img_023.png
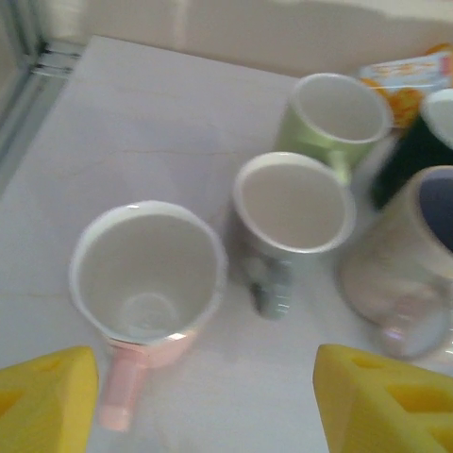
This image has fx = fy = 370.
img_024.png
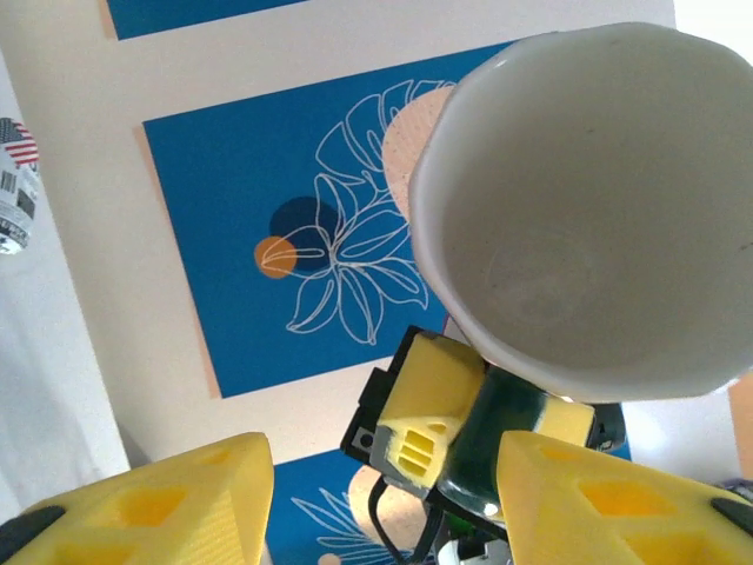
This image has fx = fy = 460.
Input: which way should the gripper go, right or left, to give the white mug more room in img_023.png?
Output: right
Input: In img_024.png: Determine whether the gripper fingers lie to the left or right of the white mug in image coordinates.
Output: left
